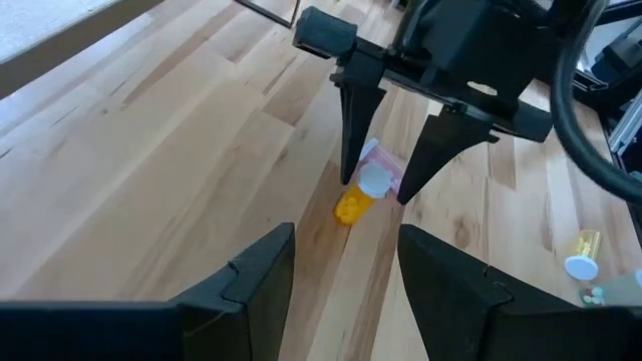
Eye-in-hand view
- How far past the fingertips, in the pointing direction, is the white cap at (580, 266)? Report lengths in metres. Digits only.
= 0.190
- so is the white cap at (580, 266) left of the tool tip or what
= no
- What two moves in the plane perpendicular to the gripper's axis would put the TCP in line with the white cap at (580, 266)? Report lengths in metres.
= 0.258 right, then 0.141 down
